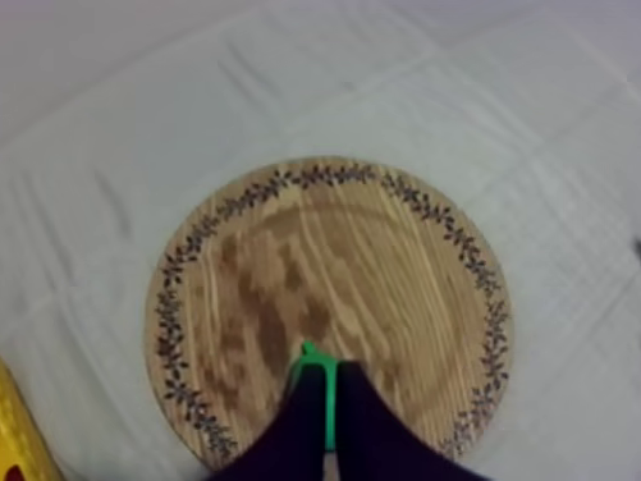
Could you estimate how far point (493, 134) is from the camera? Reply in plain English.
The range from the camera to point (493, 134) is 20.6 inches.
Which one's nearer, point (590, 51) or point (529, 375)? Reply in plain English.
Between point (590, 51) and point (529, 375), the one more in the foreground is point (529, 375).
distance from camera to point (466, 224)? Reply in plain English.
The z-distance from the camera to point (466, 224) is 18.0 inches.
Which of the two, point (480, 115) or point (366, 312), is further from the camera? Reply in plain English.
Of the pair point (480, 115) and point (366, 312), the one farther out is point (480, 115).
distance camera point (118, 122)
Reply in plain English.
The depth of point (118, 122) is 21.0 inches.
